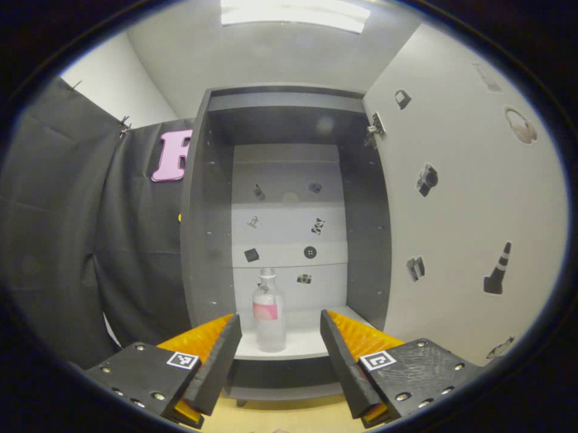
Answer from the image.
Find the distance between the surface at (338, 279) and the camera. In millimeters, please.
It's roughly 590 millimeters from the lens.
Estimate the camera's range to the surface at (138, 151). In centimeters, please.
Somewhere near 78.1 centimeters.
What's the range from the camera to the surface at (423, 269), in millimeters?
235 millimeters.
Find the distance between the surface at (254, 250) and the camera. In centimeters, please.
The depth is 59.3 centimeters.
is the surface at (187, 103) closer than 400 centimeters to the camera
Yes.
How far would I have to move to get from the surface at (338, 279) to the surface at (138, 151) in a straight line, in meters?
1.219 meters
